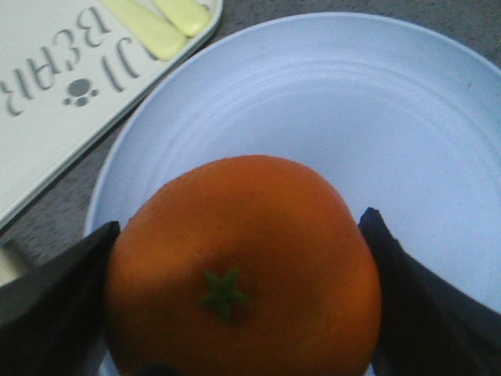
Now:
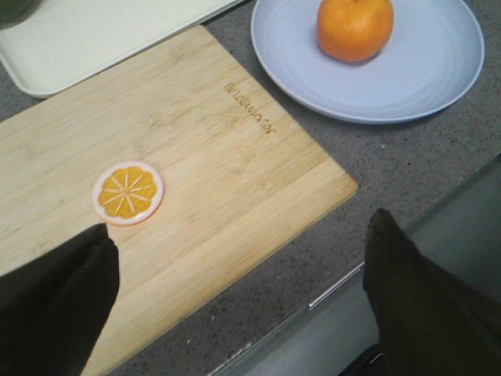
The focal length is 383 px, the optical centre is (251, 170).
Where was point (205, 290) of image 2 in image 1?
out of view
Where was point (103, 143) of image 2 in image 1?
out of view
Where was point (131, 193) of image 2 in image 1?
out of view
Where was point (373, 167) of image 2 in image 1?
out of view
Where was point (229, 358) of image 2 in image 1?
out of view
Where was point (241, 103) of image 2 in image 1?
out of view
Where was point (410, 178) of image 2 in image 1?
out of view
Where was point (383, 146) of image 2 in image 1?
out of view
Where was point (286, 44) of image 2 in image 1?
hidden
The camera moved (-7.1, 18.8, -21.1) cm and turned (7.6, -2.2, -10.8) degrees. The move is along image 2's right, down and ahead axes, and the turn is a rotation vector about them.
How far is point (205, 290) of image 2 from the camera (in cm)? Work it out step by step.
Match in image 1: out of view, so can't triangulate
Depth ≈ 28.3 cm
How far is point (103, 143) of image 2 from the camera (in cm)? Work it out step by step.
Match in image 1: out of view, so can't triangulate
Depth ≈ 34.1 cm
